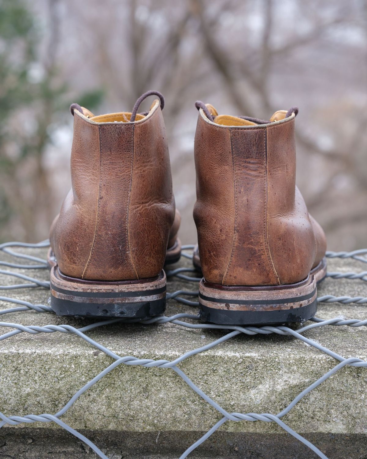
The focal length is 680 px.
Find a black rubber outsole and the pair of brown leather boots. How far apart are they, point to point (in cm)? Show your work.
Black rubber outsole: pixel (257, 315), depth: about 42.5 cm
Pair of brown leather boots: pixel (147, 219), depth: about 44.3 cm
Offset in the image plane: about 9.3 cm
Depth offset = 44.3 - 42.5 = 1.8 cm
Distance = sqrt(offset in the image plane^2 + depth offset^2) = sqrt(9.3^2 + 1.8^2) = 9.5 cm
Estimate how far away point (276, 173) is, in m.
0.433
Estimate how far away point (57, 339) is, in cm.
43.8
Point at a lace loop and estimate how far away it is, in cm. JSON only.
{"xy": [141, 100], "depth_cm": 46.1}
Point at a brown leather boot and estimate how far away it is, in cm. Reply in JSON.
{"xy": [114, 217], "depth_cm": 43.3}
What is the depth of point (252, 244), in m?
0.430
